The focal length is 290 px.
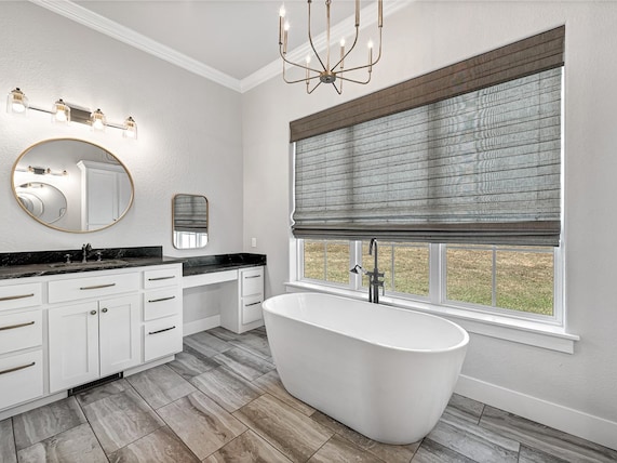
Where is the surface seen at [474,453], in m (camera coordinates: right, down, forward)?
(0.89, 1.19, 1.55)

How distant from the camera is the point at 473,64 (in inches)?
77.9

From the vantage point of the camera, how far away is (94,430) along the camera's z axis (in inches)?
68.8

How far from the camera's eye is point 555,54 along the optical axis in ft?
5.59

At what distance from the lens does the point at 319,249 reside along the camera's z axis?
3.17m

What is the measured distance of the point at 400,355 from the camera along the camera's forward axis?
144 cm

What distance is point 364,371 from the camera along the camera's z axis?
1.56 m

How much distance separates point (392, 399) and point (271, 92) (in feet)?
10.6

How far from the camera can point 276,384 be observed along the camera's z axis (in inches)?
87.3

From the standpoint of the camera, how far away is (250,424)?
1.78 meters

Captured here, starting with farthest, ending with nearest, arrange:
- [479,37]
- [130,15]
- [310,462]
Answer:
[130,15] → [479,37] → [310,462]

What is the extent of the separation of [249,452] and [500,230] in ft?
6.56

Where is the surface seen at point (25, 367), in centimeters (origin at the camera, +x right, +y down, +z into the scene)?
(-181, 87, 186)

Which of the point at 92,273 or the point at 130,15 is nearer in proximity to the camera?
the point at 92,273

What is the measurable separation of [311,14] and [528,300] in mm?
2821

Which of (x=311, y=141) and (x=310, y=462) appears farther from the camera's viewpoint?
(x=311, y=141)

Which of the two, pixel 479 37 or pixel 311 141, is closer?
pixel 479 37

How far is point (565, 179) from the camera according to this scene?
5.56ft

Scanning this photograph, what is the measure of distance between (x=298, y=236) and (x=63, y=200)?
2.11 meters

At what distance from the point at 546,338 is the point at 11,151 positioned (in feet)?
12.9

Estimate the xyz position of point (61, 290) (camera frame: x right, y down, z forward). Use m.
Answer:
(-1.70, 0.41, 2.00)

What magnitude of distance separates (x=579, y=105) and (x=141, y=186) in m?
3.46

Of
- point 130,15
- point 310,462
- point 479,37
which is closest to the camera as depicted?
point 310,462
